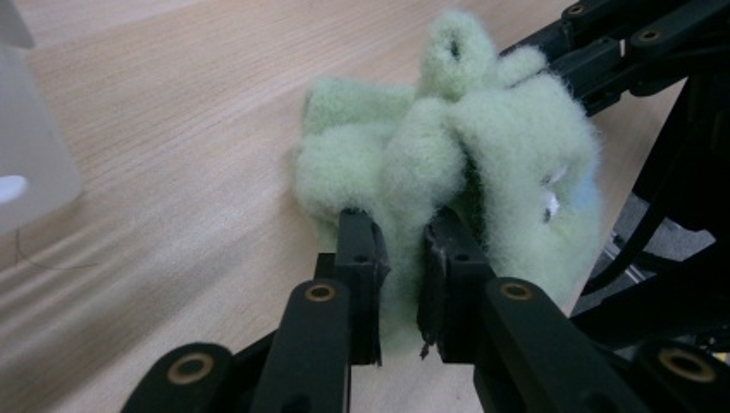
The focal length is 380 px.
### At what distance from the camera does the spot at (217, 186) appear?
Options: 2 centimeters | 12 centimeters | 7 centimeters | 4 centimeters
12 centimeters

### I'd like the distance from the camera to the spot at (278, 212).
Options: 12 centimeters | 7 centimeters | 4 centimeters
12 centimeters

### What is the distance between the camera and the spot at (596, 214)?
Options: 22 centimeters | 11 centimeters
11 centimeters

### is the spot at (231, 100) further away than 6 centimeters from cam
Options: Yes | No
Yes

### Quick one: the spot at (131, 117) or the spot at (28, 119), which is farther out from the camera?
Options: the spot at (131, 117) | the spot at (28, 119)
the spot at (131, 117)

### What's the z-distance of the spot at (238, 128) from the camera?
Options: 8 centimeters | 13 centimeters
13 centimeters

